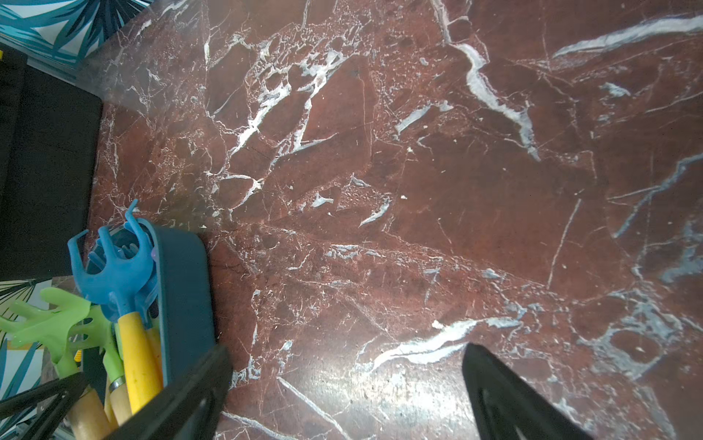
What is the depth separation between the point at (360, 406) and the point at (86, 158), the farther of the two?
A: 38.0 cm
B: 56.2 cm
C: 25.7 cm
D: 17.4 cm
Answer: C
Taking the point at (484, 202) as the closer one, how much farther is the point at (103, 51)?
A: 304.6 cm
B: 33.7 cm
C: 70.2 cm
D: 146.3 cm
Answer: B
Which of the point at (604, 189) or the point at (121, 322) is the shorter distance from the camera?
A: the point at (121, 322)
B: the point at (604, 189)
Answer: B
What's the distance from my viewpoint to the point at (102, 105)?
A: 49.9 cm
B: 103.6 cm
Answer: A
